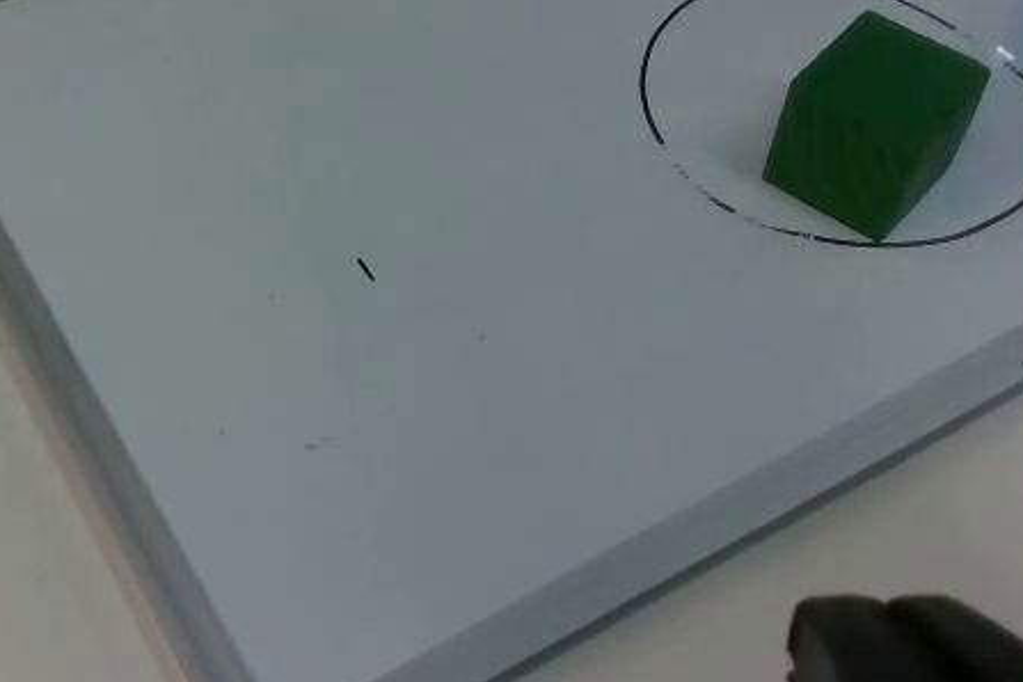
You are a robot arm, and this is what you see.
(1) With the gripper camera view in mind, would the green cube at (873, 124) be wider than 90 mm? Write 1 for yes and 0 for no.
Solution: 0
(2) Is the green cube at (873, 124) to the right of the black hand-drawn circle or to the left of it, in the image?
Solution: right
